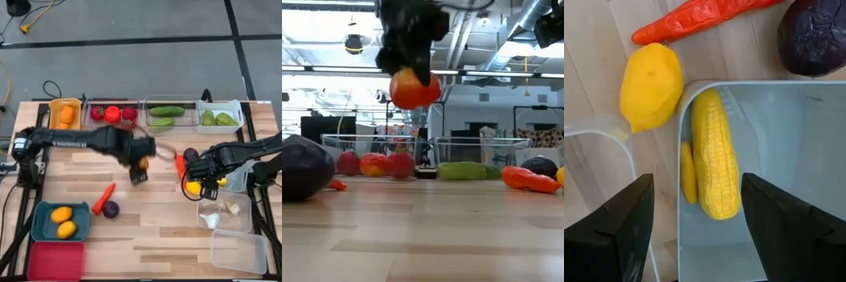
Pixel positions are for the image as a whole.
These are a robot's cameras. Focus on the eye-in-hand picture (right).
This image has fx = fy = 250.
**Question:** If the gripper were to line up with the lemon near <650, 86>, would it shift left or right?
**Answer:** Left

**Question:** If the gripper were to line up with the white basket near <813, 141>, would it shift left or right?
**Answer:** Right

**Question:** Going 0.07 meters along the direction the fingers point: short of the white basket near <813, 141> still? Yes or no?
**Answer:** Yes

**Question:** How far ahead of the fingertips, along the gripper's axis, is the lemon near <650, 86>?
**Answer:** Approx. 8 centimeters

